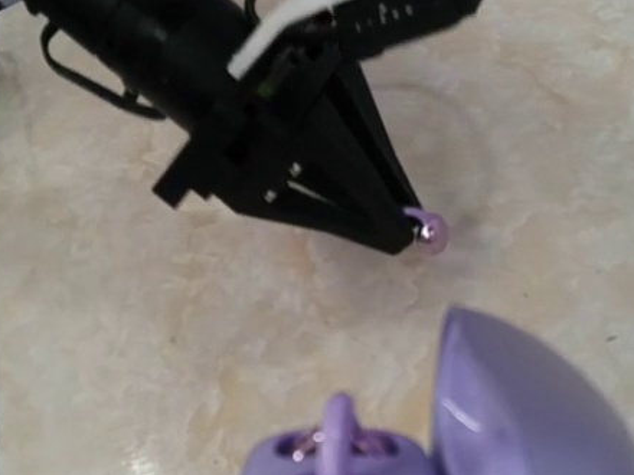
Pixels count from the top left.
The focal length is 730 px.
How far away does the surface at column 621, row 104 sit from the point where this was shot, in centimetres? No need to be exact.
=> The camera is separated from the surface at column 621, row 104 by 40 cm.
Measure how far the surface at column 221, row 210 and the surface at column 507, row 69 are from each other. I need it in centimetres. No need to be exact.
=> The distance of the surface at column 221, row 210 from the surface at column 507, row 69 is about 19 cm.
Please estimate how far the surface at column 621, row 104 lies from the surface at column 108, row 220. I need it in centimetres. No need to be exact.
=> Between the surface at column 621, row 104 and the surface at column 108, row 220, the distance is 31 cm.
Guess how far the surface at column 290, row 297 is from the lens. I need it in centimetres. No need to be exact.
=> Measured from the camera, the surface at column 290, row 297 is 37 cm away.
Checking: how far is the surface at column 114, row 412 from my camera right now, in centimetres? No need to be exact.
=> The distance between the camera and the surface at column 114, row 412 comes out to 35 cm.
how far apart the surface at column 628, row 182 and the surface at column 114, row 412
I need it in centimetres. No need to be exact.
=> From the surface at column 628, row 182 to the surface at column 114, row 412 it is 29 cm.
